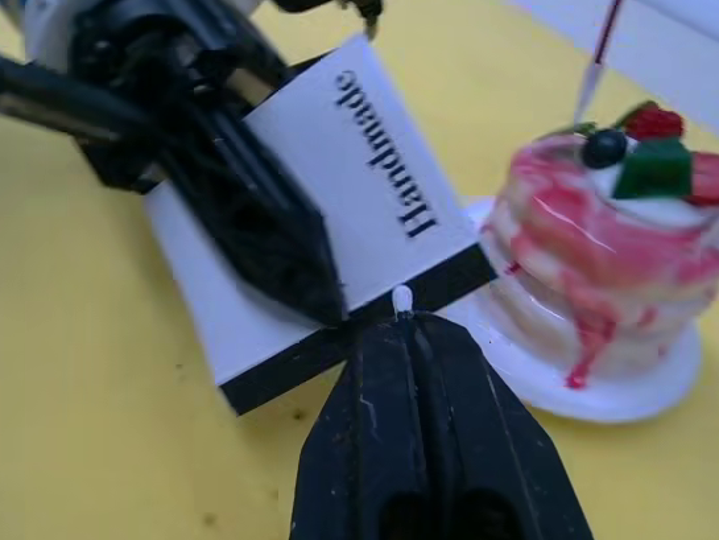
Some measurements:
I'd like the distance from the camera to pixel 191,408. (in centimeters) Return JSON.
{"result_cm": 16.7}
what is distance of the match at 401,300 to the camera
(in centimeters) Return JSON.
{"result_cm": 10.9}
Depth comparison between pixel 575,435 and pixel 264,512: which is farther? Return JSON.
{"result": "pixel 575,435"}
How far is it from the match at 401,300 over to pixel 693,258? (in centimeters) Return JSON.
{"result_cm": 10.6}
